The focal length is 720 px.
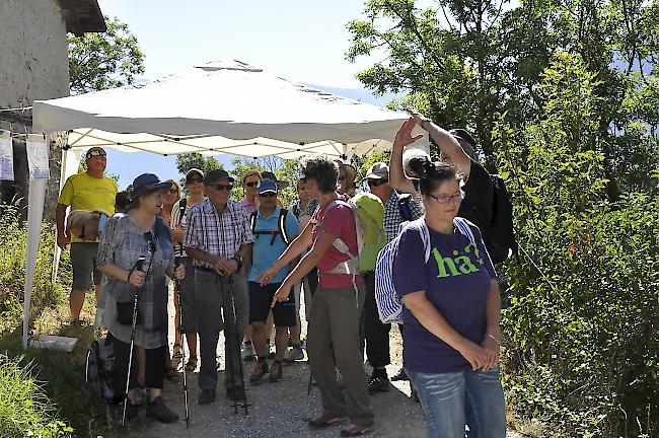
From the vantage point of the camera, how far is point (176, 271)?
18.8 ft

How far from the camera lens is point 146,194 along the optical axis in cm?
546

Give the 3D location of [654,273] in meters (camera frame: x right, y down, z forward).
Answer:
(2.01, 0.34, 4.49)

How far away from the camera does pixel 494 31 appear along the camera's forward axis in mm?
22469

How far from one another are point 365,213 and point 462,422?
301cm

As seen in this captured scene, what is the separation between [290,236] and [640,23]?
22263 mm

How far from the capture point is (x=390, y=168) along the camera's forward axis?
4246mm

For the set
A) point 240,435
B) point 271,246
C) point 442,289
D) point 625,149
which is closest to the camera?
point 442,289

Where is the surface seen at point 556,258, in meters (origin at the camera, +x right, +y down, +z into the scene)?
(1.64, 0.28, 5.23)

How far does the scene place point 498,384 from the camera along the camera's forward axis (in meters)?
3.29

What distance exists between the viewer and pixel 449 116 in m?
20.9

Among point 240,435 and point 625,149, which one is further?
point 625,149

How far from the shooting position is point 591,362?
4.71m

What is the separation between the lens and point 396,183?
4242 millimetres

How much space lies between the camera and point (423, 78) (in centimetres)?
2283

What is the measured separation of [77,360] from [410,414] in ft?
9.55

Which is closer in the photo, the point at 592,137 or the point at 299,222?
the point at 592,137

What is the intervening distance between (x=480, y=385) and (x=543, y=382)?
6.70ft

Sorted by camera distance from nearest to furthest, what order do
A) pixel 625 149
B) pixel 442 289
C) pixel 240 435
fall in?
pixel 442 289 → pixel 240 435 → pixel 625 149

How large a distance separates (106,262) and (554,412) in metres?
3.36

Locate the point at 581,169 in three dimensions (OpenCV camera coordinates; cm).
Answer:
(198, -39, 570)

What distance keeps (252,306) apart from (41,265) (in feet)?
10.3

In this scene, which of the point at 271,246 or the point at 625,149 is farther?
the point at 625,149
